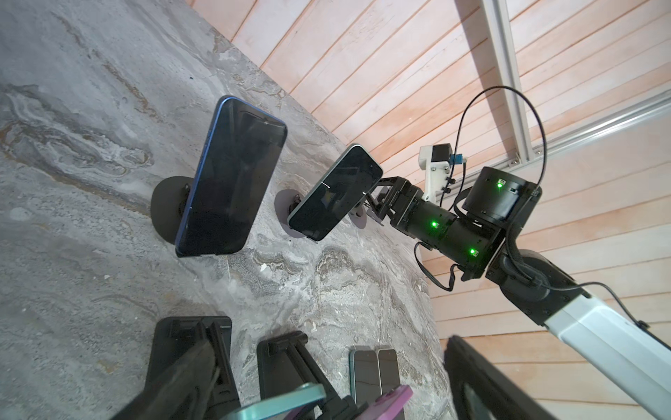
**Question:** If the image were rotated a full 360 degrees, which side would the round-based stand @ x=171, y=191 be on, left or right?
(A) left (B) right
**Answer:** A

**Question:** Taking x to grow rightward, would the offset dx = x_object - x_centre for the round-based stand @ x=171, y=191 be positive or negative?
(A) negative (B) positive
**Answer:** A

